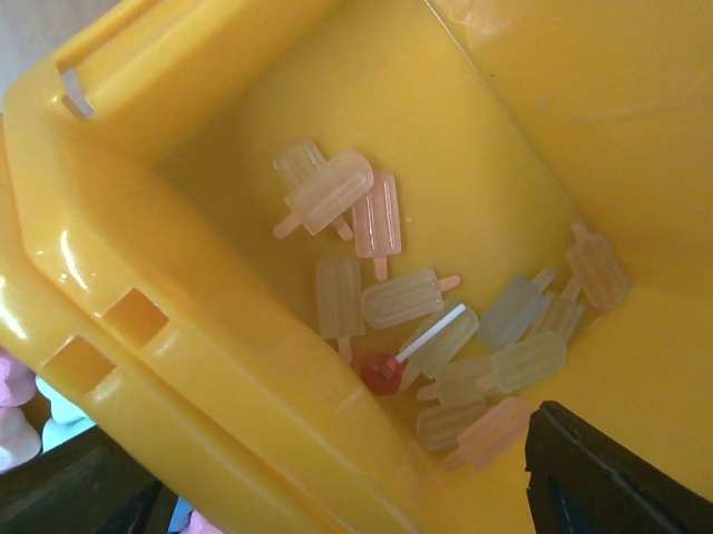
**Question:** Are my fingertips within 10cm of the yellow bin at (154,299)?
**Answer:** yes

